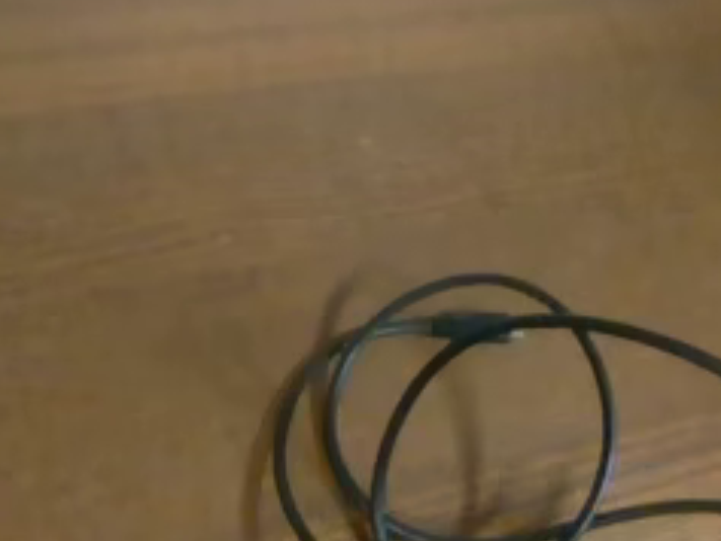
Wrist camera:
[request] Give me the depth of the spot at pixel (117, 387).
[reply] Estimated at 42.7 centimeters.
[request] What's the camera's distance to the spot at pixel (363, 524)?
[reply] I'd estimate 43.6 centimeters.
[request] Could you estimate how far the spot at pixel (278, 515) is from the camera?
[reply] Roughly 42.4 centimeters from the viewpoint.
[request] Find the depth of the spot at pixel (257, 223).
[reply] Its depth is about 49.4 centimeters.
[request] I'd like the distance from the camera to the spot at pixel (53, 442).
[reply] The spot at pixel (53, 442) sits about 40.6 centimeters away.
